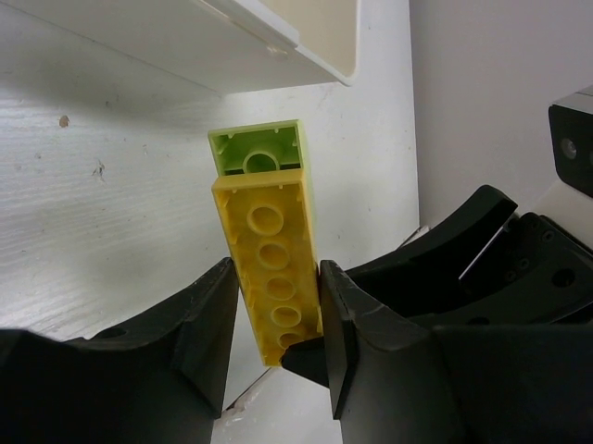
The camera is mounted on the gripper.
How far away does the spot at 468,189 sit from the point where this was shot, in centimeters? 63.8 cm
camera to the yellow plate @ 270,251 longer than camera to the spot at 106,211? Nope
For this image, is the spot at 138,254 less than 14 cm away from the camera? Nope
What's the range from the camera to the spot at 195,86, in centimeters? 23.0 cm
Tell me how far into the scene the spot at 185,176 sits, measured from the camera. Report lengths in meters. 0.227 m
